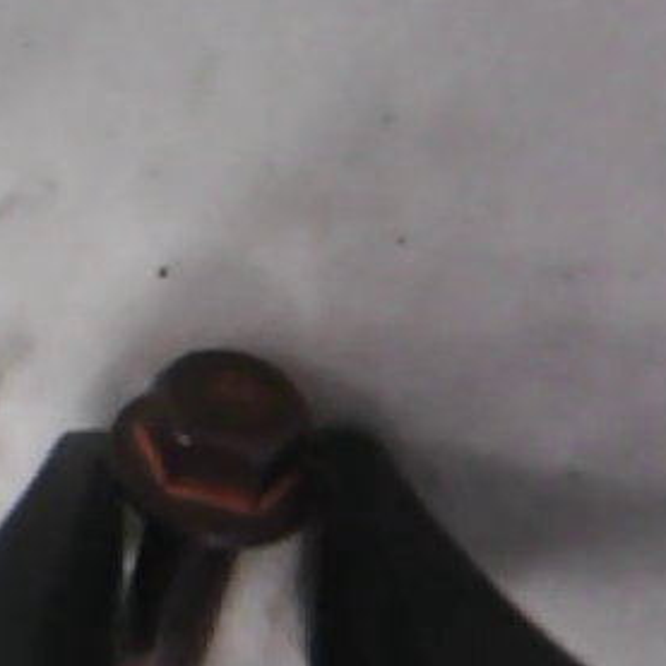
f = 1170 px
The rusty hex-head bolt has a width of 2 centimetres.
